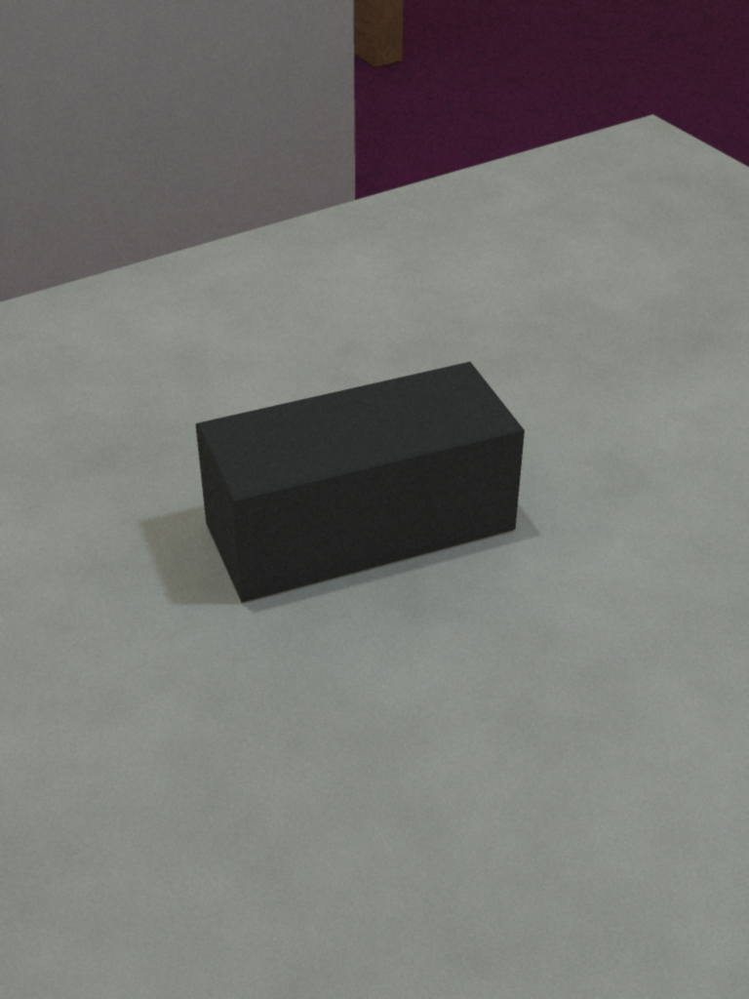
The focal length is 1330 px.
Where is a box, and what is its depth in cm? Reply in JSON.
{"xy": [359, 478], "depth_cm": 44.4}
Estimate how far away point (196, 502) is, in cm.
50.1
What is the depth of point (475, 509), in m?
0.474
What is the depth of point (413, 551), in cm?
47.5
